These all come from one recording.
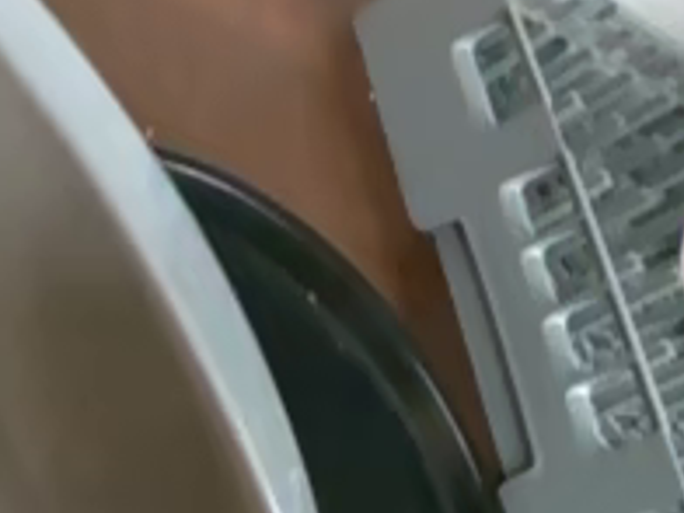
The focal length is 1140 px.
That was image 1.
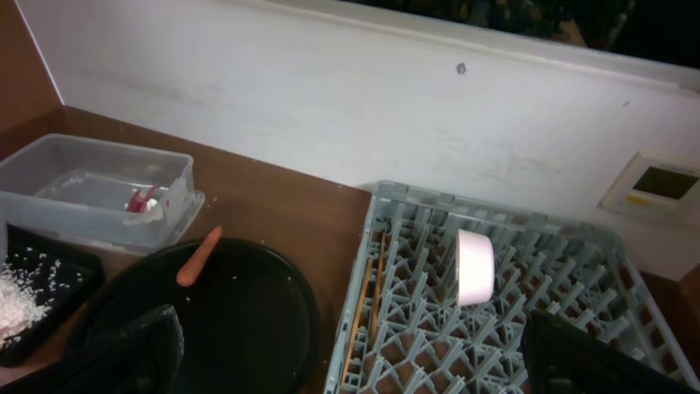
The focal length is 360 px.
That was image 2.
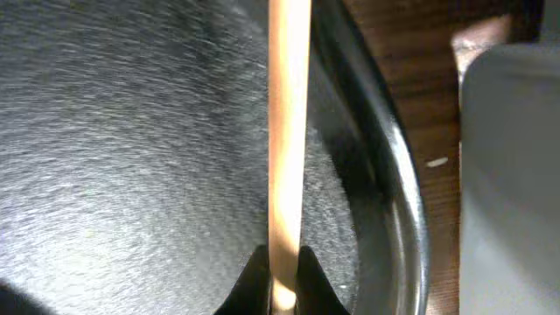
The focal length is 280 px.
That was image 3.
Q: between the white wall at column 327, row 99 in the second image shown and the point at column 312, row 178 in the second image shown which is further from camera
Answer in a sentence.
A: The farther one is the point at column 312, row 178 in the second image shown.
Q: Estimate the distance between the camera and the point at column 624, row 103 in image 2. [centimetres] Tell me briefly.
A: Maybe 59.1 cm.
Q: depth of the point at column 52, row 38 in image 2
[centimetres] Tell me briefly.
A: Looks like 89.2 cm.
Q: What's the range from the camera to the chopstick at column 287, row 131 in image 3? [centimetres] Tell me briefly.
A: 6.2 cm or so.
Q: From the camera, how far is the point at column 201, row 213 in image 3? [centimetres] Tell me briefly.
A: Close to 9.0 cm.
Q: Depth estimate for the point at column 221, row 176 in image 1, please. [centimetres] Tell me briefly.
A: I'd say 50.8 cm.
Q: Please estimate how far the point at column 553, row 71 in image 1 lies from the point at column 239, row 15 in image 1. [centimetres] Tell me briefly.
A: They're about 27.8 cm apart.
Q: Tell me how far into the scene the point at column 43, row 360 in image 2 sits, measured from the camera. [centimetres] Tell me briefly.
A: That's 49.9 cm.
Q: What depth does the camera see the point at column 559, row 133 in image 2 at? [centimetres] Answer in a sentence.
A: The point at column 559, row 133 in image 2 sits about 65.1 cm away.
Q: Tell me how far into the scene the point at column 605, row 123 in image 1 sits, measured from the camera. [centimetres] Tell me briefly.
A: Its depth is about 85.9 cm.
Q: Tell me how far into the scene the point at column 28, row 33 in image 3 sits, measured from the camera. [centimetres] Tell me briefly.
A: Estimated at 6.2 cm.
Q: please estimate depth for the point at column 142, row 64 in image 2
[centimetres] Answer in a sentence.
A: The point at column 142, row 64 in image 2 sits about 85.3 cm away.
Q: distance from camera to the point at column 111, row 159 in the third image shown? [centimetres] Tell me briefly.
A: Roughly 7.9 cm.
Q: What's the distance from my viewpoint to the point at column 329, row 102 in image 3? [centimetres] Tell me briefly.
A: Depth: 7.7 cm.
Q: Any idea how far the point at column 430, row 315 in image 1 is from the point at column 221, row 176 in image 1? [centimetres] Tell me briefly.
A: Around 17.2 cm, point to point.
